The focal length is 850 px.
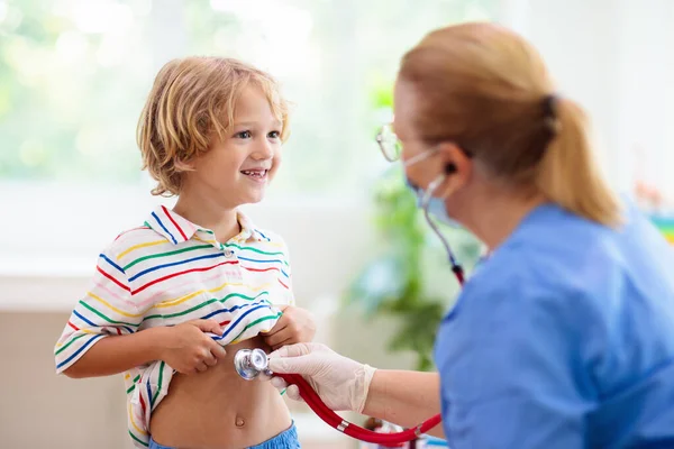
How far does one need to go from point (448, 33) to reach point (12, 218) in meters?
2.92

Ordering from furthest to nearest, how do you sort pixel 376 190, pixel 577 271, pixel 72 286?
pixel 376 190
pixel 72 286
pixel 577 271

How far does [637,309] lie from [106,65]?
3.04 meters

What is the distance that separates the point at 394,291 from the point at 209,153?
195cm

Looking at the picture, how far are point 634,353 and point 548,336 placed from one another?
0.14 meters

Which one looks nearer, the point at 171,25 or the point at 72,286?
the point at 72,286

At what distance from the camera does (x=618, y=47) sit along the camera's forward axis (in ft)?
11.9

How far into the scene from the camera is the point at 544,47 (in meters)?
3.67

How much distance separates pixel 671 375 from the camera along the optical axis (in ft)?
3.78

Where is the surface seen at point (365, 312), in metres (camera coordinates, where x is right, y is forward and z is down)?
(0.12, 3.46, 0.36)

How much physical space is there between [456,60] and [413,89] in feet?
0.28

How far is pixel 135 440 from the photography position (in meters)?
1.59

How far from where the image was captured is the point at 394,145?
4.89 ft

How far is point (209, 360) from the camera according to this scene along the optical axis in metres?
1.47

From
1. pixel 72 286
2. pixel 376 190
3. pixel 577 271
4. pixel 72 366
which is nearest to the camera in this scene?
pixel 577 271

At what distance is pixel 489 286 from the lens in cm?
113

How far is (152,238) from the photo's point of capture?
5.01 feet

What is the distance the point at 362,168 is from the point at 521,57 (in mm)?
2670

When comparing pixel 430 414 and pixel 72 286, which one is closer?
pixel 430 414

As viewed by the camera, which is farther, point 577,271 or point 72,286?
point 72,286

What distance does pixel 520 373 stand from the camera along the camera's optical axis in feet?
3.51

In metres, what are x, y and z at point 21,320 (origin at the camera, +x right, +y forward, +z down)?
(-1.17, 3.15, 0.36)

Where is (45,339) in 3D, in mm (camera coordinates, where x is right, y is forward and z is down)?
(-1085, 3148, 428)
